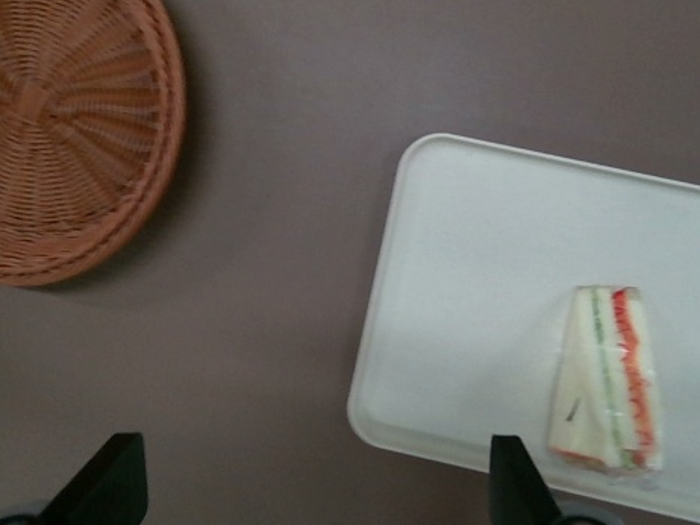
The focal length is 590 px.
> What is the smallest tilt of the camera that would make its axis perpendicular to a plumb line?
81°
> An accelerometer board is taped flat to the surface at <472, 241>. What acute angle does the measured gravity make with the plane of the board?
90°
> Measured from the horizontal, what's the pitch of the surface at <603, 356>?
45°
